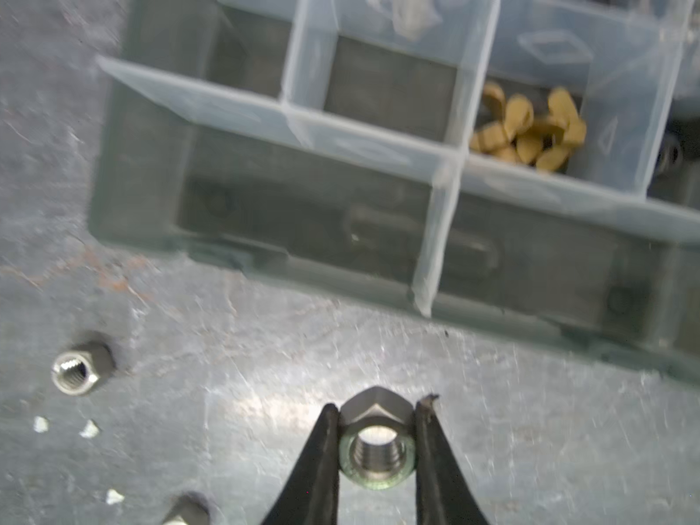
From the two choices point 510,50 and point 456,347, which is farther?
point 456,347

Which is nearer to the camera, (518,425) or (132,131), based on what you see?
(132,131)

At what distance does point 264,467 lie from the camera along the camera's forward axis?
18.9cm

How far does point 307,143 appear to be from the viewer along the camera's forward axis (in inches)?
5.98

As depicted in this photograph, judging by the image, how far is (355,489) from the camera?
0.18 metres

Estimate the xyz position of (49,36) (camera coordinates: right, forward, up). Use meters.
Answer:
(-0.173, 0.184, 0.123)

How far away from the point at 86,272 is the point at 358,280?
162mm

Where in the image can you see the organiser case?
(308, 277)

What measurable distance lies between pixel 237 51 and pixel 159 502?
0.26m

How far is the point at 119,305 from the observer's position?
0.625 feet

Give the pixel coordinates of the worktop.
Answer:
(535,432)

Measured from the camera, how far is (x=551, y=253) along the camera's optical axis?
6.38 inches

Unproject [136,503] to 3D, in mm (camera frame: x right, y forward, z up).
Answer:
(-128, 197, -137)

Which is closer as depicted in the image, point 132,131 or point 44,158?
point 132,131

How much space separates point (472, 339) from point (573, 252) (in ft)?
0.24

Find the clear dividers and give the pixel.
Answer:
[437, 236]

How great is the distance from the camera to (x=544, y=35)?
0.396 ft

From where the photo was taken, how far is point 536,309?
16.6cm

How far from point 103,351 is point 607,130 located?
0.968ft

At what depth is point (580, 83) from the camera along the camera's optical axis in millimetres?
141
